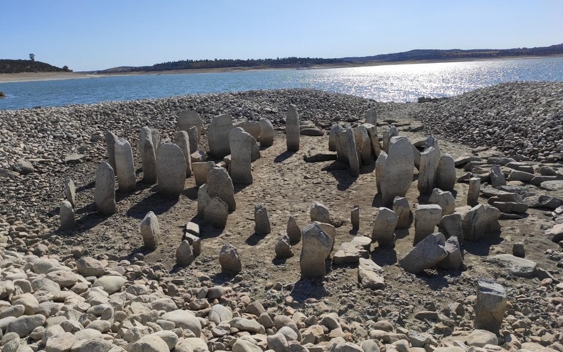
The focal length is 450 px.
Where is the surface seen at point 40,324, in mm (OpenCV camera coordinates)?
(-2046, 1261, 3811)

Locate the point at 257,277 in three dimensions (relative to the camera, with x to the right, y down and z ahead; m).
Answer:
(-0.31, 1.30, 5.74)

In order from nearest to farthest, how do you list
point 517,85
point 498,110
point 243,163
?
1. point 243,163
2. point 498,110
3. point 517,85

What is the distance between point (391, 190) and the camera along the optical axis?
26.9 feet

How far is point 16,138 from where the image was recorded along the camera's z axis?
12570 mm

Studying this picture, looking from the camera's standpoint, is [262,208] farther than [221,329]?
Yes

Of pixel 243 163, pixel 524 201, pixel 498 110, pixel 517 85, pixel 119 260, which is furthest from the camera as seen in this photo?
pixel 517 85

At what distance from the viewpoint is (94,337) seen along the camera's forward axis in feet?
11.6

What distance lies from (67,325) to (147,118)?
13757mm

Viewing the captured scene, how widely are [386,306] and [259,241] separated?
2.52 metres

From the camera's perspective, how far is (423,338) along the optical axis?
418cm

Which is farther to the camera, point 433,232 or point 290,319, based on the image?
point 433,232

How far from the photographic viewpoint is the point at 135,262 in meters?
6.29

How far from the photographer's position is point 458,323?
455 centimetres

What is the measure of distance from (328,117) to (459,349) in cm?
1499

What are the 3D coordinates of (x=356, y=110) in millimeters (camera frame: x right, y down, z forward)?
(3400, -2956, 20297)

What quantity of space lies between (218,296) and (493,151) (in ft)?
31.0

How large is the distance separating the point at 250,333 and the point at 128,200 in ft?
17.7

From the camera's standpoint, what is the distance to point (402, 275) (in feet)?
18.2

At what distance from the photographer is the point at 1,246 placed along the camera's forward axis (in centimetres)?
680

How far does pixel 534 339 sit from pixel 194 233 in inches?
185

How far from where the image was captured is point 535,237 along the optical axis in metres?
6.49

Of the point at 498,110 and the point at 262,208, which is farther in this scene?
the point at 498,110
